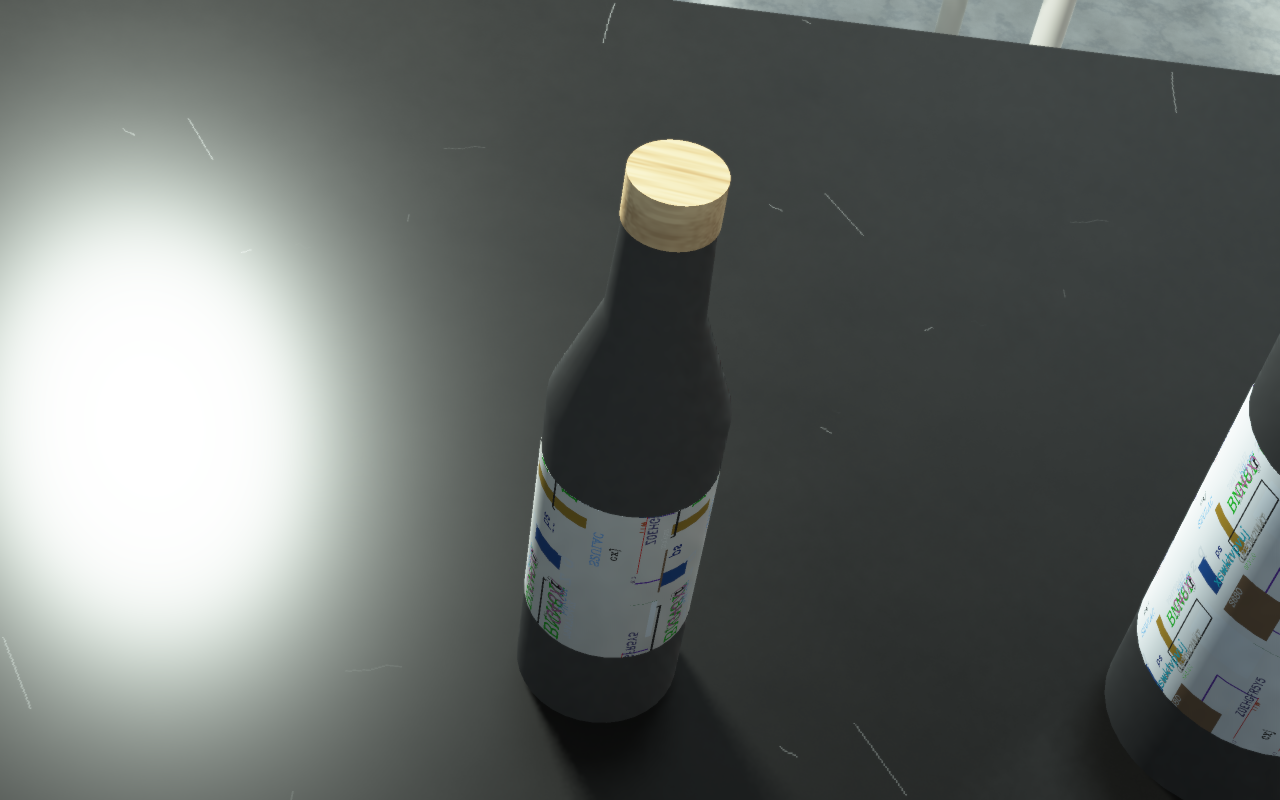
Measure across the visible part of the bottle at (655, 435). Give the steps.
Actual size: about 5.8 cm
Opposite edges: (544, 411), (724, 450)
Size in pixels = sqrt((724 - 544)^2 + (450 - 411)^2) = 184 px
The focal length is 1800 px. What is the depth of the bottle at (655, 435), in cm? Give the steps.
Distance from the camera = focal length * actual size / size in pixels = 1800 * 5.8 / 184 = 56.7 cm
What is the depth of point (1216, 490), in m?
0.600
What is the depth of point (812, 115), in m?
0.931
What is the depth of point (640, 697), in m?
0.650
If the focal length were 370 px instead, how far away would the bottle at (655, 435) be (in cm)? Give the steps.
Distance from the camera = focal length * actual size / size in pixels = 370 * 5.8 / 184 = 11.7 cm
